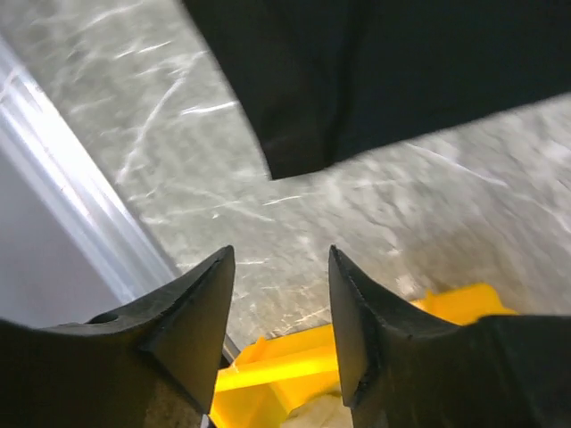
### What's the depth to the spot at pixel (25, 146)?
~13.5 inches

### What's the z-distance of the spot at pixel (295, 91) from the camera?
~8.9 inches

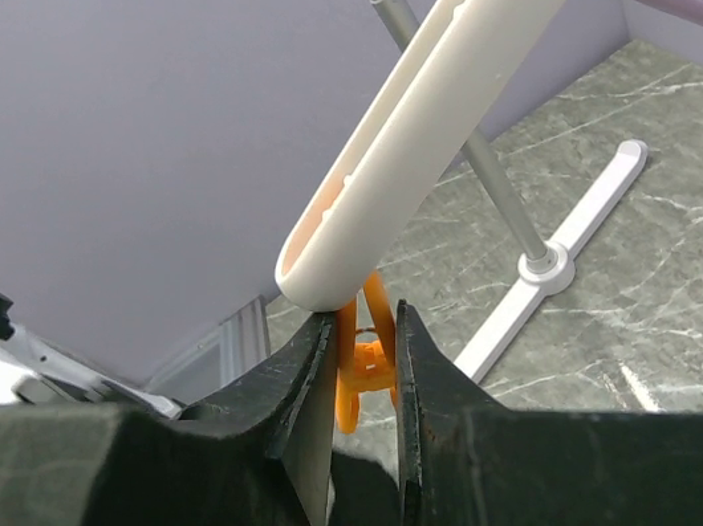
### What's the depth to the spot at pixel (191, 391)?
~34.0 inches

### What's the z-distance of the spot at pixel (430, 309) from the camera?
~26.0 inches

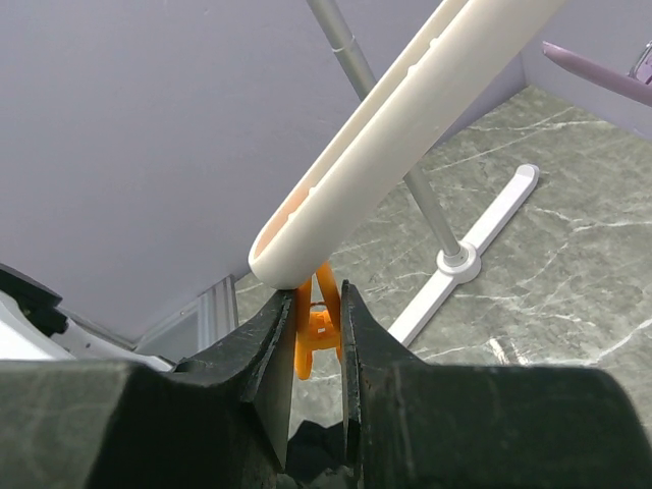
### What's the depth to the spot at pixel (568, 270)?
~19.7 inches

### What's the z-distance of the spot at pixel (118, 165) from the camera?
~26.0 inches

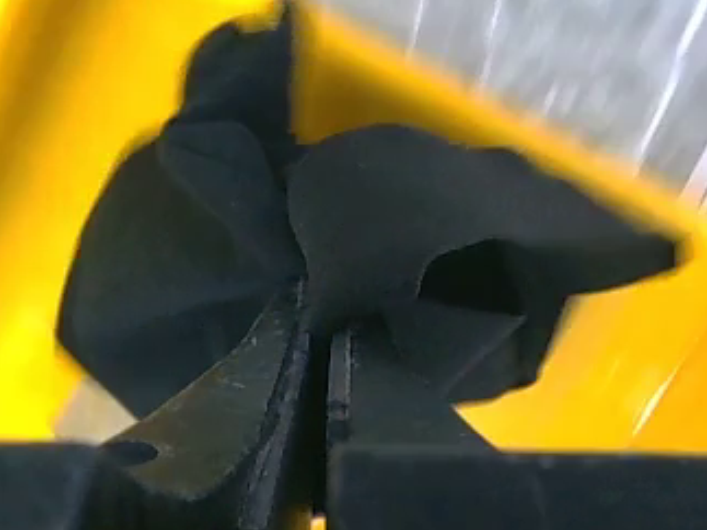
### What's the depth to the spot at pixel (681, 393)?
~17.1 inches

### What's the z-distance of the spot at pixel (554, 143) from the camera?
~12.0 inches

